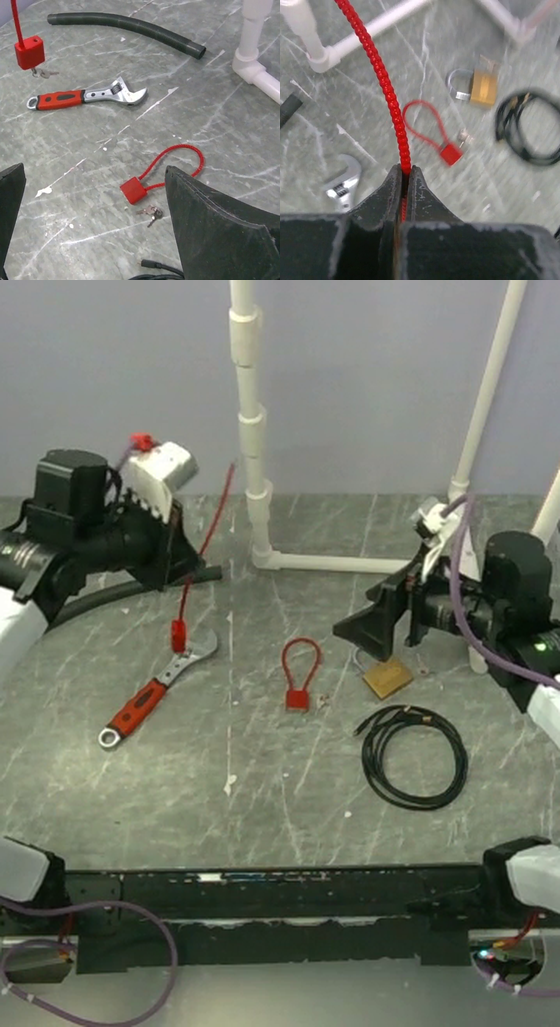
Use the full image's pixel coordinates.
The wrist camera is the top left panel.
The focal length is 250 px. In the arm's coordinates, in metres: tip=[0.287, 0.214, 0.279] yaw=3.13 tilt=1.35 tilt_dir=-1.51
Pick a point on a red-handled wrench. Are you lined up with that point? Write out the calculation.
Red-handled wrench: at (85, 98)
Spot straight below the gripper: (151, 229)
Gap right in the picture ≈ -0.109 m
Gap up in the picture ≈ 0.248 m
Picture right, in the arm's axes = (cos(yaw), sin(yaw)) = (cos(3.13), sin(3.13)) = (-1.000, 0.012)
Picture up, in the arm's axes = (-sin(yaw), cos(yaw)) = (-0.012, -1.000)
Move = gap right · picture right + gap up · picture up = -0.109 · (-1.000, 0.012) + 0.248 · (-0.012, -1.000) = (0.106, -0.249) m
New position = tip + move = (0.287, 0.214) + (0.106, -0.249) = (0.393, -0.035) m
Distance to move = √(0.106² + (-0.249)²) = 0.271 m
Lined up (within 0.02 m)? 0.271 ≥ 0.02, so no
